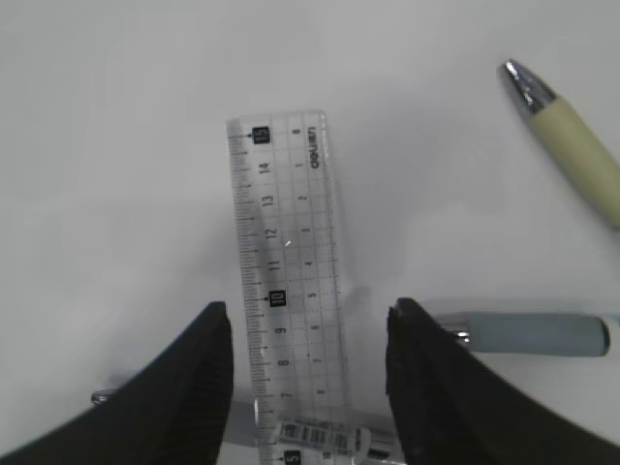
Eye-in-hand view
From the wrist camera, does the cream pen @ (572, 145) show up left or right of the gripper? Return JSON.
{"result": "right"}
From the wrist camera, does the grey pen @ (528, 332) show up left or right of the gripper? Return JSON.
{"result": "right"}
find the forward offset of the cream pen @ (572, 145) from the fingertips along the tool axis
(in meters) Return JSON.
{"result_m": 0.025}
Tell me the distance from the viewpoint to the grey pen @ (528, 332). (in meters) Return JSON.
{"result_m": 0.140}
